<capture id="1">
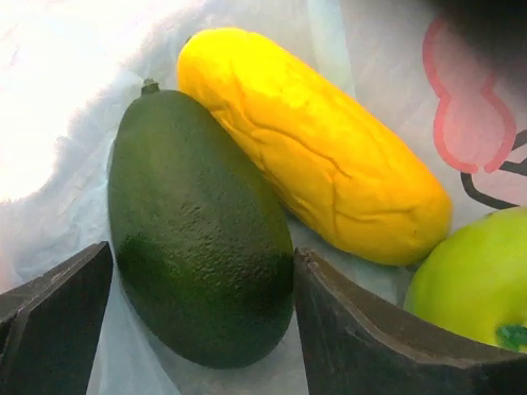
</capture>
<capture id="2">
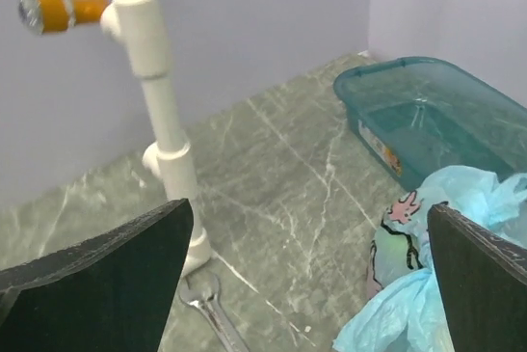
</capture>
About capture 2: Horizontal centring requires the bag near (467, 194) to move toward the left.
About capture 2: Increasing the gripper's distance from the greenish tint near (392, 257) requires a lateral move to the left.
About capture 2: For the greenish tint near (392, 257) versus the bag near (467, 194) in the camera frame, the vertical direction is down.
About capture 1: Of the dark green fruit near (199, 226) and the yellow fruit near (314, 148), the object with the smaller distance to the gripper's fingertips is the dark green fruit.
